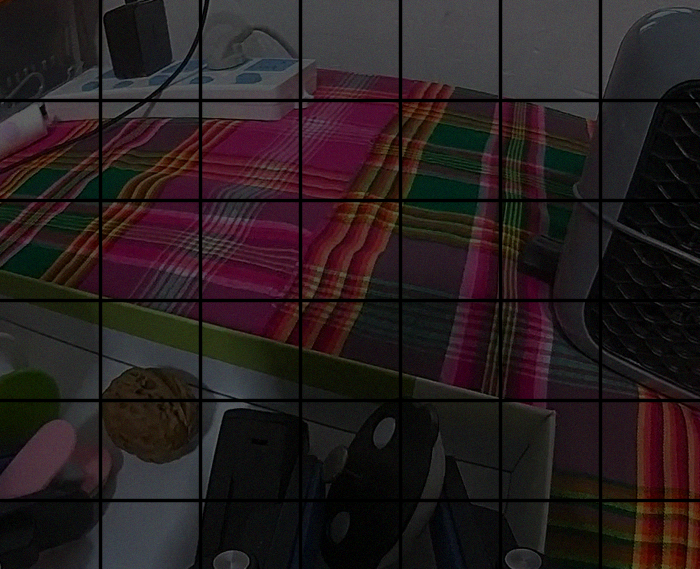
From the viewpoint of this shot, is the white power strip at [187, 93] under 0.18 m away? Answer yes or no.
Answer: No
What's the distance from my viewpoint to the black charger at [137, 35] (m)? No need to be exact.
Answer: Estimated at 0.32 m.
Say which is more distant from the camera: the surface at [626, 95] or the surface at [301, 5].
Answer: My answer is the surface at [301, 5].
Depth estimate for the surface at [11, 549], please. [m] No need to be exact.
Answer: 0.08 m.
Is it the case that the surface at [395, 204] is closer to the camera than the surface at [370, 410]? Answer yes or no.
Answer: No
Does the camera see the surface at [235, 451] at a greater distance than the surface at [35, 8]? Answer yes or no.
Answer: No
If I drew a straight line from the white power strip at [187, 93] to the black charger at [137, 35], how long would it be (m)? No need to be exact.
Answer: Approximately 0.08 m.
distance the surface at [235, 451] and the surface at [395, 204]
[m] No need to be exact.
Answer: It comes to 0.16 m.
